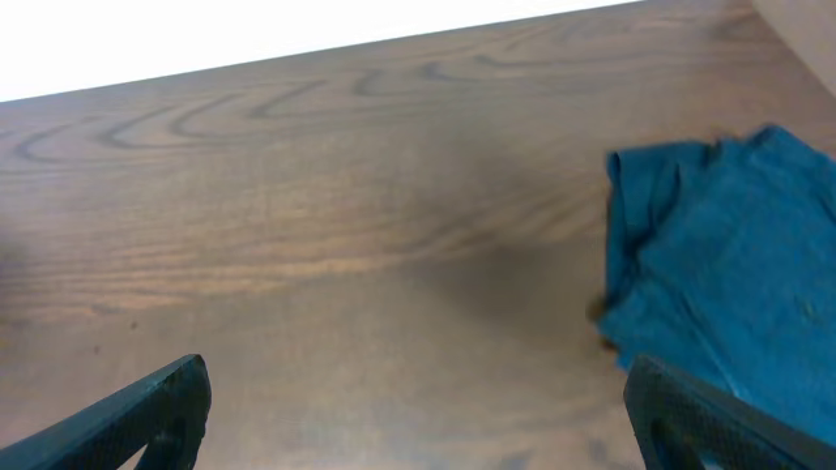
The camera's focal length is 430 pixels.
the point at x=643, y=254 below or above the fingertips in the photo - Above.
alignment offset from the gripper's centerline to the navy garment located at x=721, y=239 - Right: 267 millimetres, then down: 87 millimetres.
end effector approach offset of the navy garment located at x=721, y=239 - 262 millimetres.
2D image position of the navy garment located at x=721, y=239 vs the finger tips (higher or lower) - Higher.
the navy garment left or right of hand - Right.
